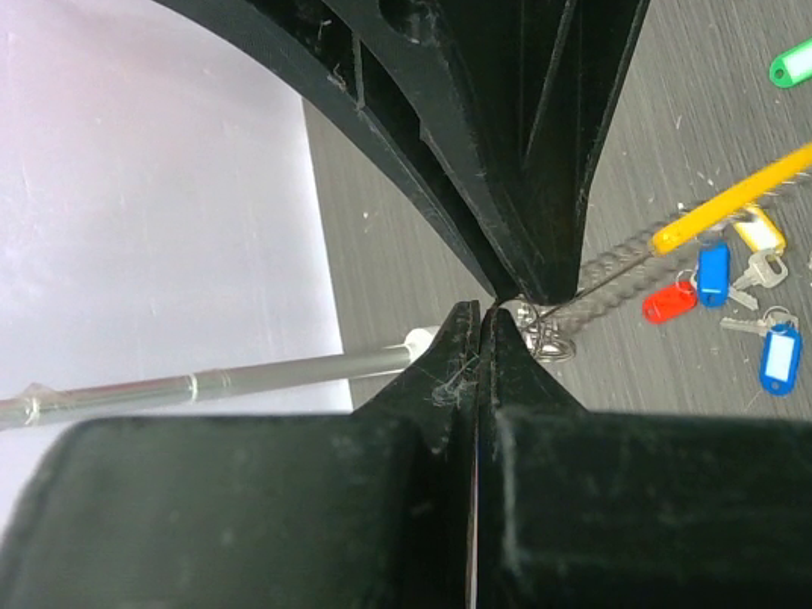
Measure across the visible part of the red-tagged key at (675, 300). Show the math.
Actual size ≈ 4.5 cm
Edge pixels: (643, 316), (694, 291)
Size in pixels = √((694 - 643)² + (316 - 291)²) = 57 px
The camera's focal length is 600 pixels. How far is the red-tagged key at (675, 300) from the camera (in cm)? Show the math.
Distance = focal length × actual size / size in pixels = 600 × 4.5 / 57 = 47.4 cm
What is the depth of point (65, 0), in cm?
68.6
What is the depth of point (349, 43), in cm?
11.1
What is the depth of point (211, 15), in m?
0.10
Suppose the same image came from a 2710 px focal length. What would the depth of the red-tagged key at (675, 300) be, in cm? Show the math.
Distance = focal length × actual size / size in pixels = 2710 × 4.5 / 57 = 213.9 cm
